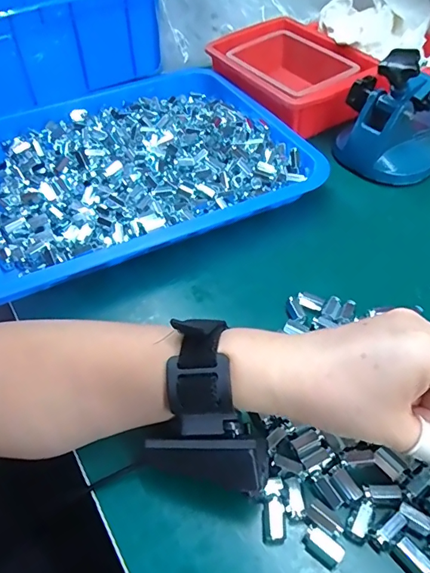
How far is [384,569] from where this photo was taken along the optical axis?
261mm

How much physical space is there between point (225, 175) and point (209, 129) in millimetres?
68

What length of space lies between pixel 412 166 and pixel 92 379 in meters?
0.398

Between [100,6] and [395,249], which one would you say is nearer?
[395,249]

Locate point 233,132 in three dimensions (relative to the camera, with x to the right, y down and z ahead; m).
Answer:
(0.020, -0.171, 0.489)

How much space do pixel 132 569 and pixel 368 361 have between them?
6.99 inches

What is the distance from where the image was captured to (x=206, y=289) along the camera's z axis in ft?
1.281

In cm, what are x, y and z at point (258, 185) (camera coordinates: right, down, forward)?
(4.4, -10.4, 45.6)

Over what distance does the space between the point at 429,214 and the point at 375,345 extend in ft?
0.898

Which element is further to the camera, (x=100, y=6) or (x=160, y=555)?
(x=100, y=6)

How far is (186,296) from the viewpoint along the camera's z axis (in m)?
0.385

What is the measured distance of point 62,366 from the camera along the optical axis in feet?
0.886

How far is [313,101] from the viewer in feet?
1.593

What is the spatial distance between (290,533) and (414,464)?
8.7 cm

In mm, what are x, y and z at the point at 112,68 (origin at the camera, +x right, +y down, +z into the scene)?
(-148, -315, 624)

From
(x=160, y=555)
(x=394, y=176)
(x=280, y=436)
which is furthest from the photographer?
(x=394, y=176)

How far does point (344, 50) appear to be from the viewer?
555 millimetres

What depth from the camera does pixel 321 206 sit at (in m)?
0.457

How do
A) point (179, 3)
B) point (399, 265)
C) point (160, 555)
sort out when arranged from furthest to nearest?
point (179, 3)
point (399, 265)
point (160, 555)

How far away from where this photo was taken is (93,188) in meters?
0.441

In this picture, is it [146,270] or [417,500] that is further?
[146,270]

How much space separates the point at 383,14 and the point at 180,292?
0.494m

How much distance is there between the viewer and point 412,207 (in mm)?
452
